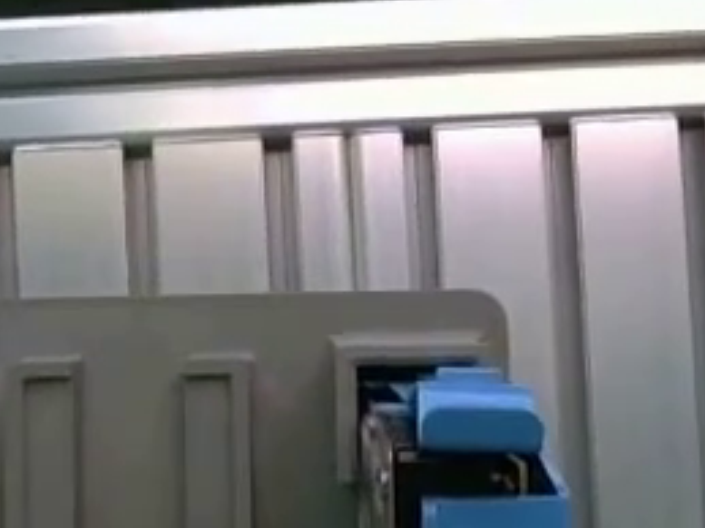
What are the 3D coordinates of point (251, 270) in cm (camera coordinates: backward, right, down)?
(-30.5, -2.8, 0.2)

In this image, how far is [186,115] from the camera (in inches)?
12.18

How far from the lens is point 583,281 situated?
0.31 metres

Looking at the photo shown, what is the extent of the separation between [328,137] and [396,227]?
1.26 inches

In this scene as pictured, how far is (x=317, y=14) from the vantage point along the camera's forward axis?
31.1 centimetres

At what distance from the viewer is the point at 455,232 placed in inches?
12.08

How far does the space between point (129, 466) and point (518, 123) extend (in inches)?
5.72

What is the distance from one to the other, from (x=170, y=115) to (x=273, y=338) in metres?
0.07

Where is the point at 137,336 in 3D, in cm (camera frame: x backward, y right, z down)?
(-29.6, -5.9, 2.0)

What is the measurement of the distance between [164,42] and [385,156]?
0.07 m

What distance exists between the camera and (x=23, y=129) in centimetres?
30.9

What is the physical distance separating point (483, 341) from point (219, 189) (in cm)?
8.6

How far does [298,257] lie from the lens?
307 millimetres

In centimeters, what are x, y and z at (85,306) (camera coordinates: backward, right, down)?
(-29.7, -7.3, 1.2)

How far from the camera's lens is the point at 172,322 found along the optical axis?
11.67 inches

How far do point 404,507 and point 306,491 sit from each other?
151 mm

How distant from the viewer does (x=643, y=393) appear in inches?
11.97

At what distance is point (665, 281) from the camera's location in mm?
306
